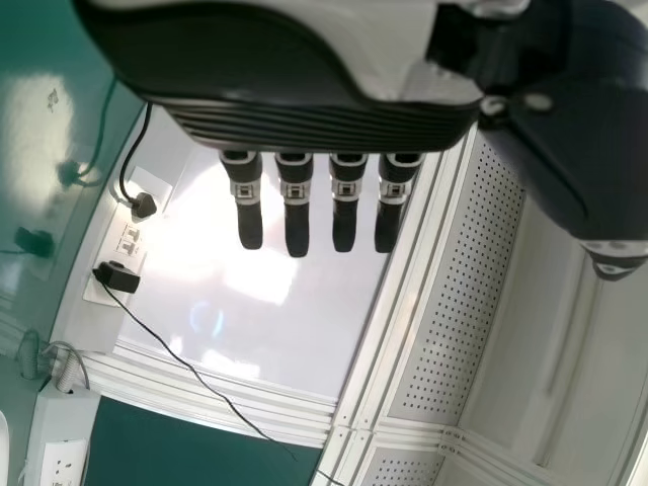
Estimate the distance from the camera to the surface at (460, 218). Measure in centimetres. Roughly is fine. 80 centimeters
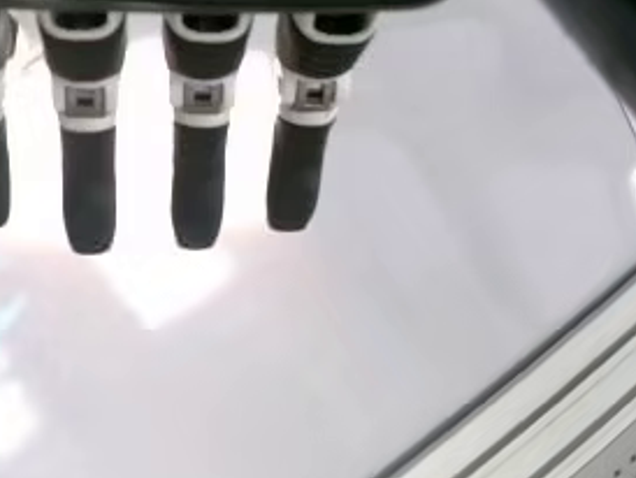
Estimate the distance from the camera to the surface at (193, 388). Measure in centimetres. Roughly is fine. 63 centimeters
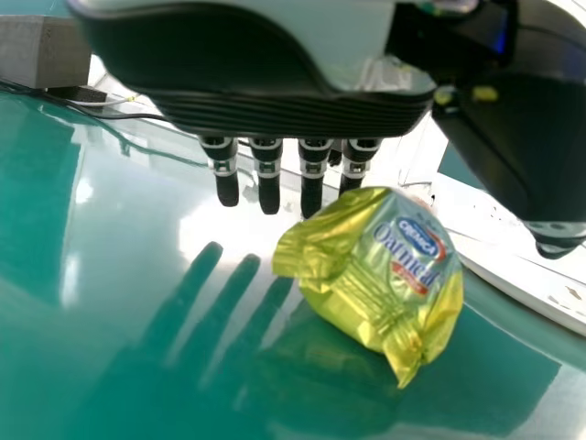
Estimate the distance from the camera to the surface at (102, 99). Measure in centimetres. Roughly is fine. 51 centimeters
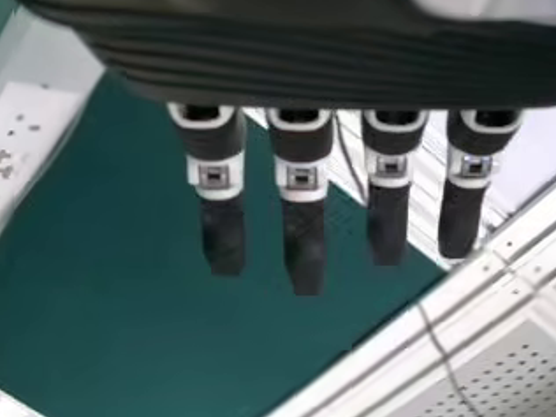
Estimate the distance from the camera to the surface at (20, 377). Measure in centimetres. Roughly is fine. 90 centimeters
